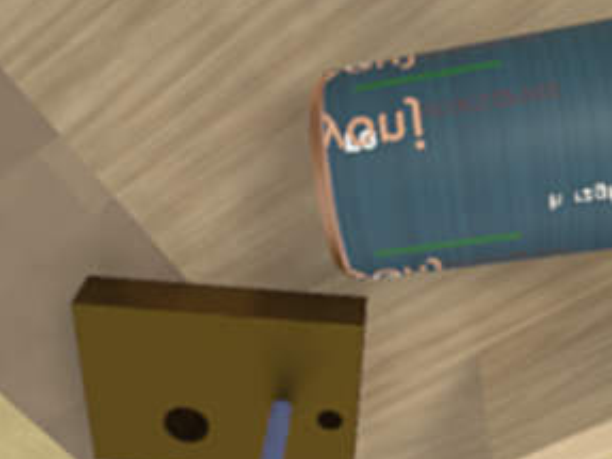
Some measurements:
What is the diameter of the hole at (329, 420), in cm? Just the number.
1.1
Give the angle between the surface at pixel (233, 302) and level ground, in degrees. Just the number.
90
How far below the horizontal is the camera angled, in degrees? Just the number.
61
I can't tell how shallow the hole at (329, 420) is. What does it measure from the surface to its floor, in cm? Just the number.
1.0
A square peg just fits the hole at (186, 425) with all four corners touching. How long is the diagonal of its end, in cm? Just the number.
2.0
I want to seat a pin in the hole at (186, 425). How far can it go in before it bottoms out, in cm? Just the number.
1.8
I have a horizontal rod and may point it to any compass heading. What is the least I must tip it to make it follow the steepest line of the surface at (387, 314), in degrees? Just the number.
0
